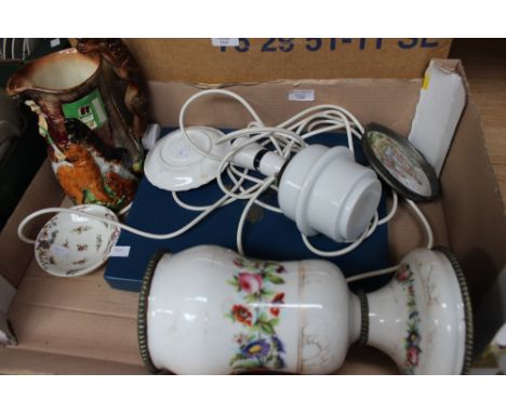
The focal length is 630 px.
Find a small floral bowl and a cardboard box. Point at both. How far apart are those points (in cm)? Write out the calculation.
Small floral bowl: at (76, 242), depth ~ 74.5 cm
Cardboard box: at (284, 57), depth ~ 72.0 cm
Gap in the image plane ~ 32.6 cm
Depth gap = 74.5 - 72.0 = 2.5 cm
Straight-line distance = sqrt(gap in the image plane**2 + depth gap**2) = sqrt(32.6**2 + 2.5**2) = 32.7 cm
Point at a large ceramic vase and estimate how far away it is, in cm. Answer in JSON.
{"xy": [297, 314], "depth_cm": 55.2}
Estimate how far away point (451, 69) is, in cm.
67.9
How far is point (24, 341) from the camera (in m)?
0.701
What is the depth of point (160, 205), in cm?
72.1
